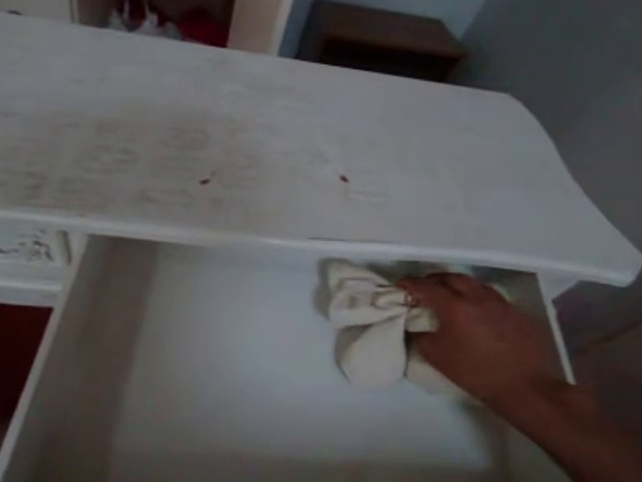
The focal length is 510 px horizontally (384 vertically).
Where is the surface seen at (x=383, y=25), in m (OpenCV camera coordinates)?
(0.201, -0.935, 1.647)

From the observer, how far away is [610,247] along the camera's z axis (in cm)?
48.1

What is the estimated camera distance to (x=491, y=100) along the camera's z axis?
65.1 centimetres

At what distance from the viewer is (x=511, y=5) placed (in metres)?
1.499

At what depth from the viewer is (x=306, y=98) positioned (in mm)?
564

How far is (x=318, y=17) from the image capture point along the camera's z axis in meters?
1.650

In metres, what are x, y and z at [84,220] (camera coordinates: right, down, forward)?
(-0.174, -0.020, 0.362)

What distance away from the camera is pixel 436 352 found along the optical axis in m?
0.399

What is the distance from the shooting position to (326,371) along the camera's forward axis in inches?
17.73

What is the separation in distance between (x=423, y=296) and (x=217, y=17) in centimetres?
171.3

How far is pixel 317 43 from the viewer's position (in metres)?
1.635

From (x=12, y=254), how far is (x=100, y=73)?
0.876 feet

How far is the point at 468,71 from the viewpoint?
5.738 feet

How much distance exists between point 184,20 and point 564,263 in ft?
5.355

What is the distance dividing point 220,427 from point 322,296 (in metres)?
0.166

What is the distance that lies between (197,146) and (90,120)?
101 mm

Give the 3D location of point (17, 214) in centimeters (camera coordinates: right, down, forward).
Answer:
(-22.3, -2.5, 35.7)
